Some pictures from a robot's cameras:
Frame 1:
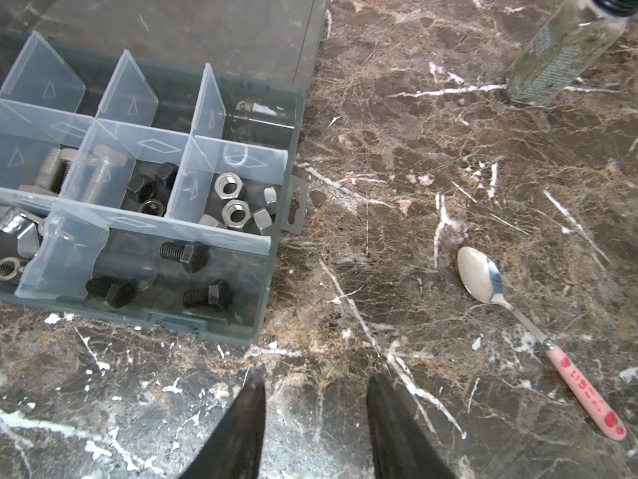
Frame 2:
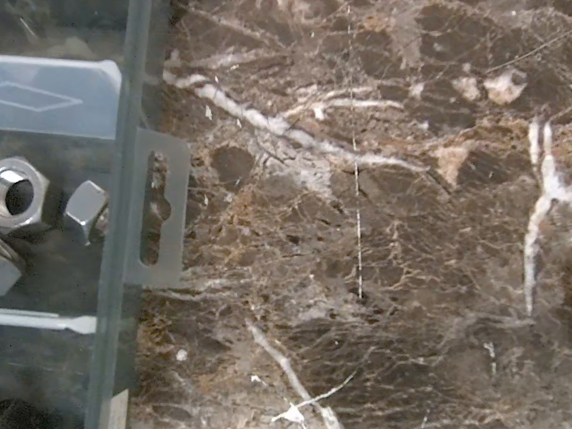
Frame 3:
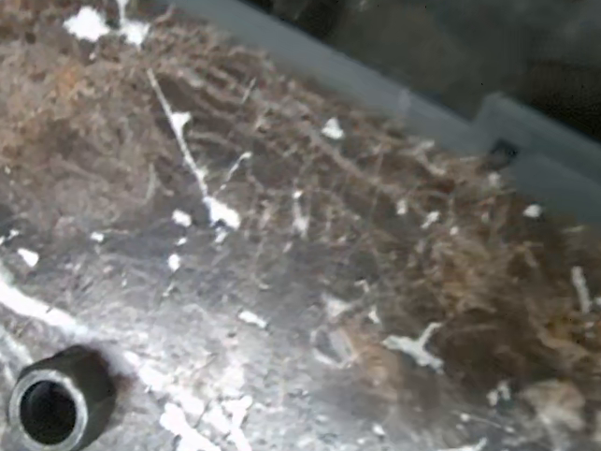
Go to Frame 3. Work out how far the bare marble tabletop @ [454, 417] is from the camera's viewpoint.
Depth: 0.152 m.
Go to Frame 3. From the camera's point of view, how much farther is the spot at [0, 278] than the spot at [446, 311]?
0.025 m more distance.
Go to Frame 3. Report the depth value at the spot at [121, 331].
Depth: 0.170 m.
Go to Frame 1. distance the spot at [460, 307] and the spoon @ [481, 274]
About 0.032 m.
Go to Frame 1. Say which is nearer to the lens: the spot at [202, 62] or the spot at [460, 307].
Going with the spot at [460, 307].
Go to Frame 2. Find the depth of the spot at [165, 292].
It's roughly 0.180 m from the lens.
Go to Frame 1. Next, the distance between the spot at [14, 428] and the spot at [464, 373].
That's roughly 0.345 m.
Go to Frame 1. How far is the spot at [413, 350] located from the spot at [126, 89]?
Estimated: 0.315 m.
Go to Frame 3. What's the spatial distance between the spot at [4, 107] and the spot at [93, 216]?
They're about 0.035 m apart.
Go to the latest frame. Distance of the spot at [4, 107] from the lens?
Roughly 0.173 m.
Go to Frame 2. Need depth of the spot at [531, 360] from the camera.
0.181 m, roughly.
